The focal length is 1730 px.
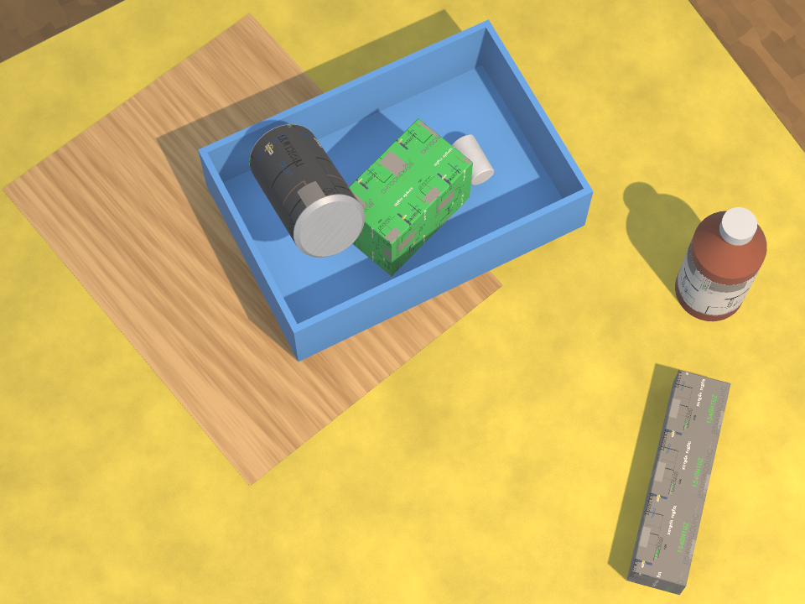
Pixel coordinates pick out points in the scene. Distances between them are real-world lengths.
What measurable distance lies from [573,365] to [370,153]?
283 millimetres

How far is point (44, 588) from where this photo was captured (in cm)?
150.4

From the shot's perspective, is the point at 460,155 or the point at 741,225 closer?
the point at 741,225

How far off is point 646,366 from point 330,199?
0.336 meters

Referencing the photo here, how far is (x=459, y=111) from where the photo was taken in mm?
1672

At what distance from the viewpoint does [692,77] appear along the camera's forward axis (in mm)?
1692

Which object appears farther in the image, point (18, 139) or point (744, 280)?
point (18, 139)

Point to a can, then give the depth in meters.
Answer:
(306, 190), 1.485 meters

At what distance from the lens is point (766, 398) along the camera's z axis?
5.155ft

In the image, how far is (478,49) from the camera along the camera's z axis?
1.658m

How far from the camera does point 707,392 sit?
60.37 inches

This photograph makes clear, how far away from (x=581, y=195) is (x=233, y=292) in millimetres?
333

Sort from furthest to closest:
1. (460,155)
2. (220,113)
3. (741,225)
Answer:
(220,113) → (460,155) → (741,225)

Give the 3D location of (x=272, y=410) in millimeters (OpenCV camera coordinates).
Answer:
(-117, 98, 1564)

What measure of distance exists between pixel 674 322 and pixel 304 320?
0.341 meters

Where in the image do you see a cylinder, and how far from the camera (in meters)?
(476,157), 1.627 meters

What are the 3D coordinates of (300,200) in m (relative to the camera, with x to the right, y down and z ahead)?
(-0.087, -0.086, 1.482)

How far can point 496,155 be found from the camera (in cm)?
165.5

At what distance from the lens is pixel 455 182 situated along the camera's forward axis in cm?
156.7
